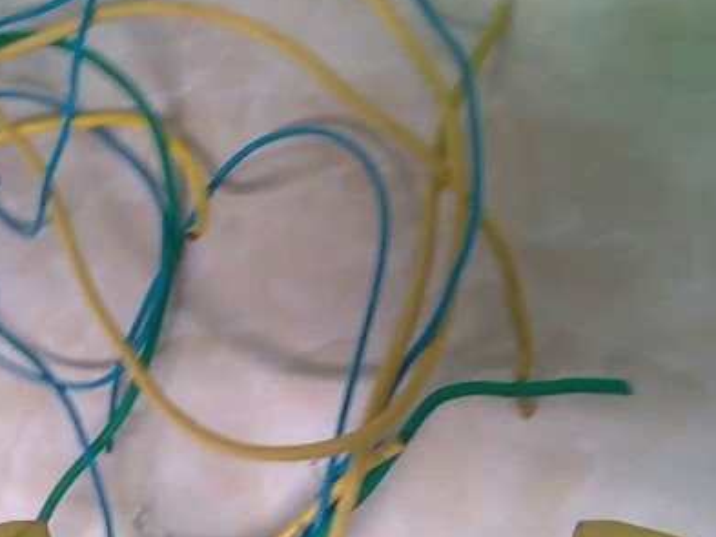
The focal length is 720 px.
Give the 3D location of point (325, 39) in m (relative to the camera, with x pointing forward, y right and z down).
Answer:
(0.173, -0.008, -0.055)

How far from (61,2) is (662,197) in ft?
0.539

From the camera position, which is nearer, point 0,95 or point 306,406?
point 306,406

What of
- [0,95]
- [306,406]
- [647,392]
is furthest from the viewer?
[0,95]

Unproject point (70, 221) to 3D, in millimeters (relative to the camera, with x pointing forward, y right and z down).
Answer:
(192, -79, -13)

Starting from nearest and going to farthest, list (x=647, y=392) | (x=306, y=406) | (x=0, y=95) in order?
1. (x=647, y=392)
2. (x=306, y=406)
3. (x=0, y=95)

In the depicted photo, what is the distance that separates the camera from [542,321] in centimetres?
15.4

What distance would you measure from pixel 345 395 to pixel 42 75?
0.125m

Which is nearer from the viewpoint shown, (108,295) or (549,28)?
(549,28)

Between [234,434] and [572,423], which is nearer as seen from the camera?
[572,423]

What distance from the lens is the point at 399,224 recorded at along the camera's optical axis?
0.164m

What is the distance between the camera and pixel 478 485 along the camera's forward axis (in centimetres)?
15.5

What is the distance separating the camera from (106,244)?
18.8 cm

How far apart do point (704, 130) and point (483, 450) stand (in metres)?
0.079

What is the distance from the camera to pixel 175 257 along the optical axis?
0.180 m

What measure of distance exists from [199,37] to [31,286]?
8.3 centimetres

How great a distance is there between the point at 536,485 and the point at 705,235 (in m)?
0.061

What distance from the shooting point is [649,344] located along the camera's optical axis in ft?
0.483

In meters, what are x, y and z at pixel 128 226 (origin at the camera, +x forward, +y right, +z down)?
(0.186, -0.061, -0.011)

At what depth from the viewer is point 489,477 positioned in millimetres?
154

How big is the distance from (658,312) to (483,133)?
52 millimetres

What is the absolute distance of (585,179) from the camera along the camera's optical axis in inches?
6.04

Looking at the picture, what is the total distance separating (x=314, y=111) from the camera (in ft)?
0.568
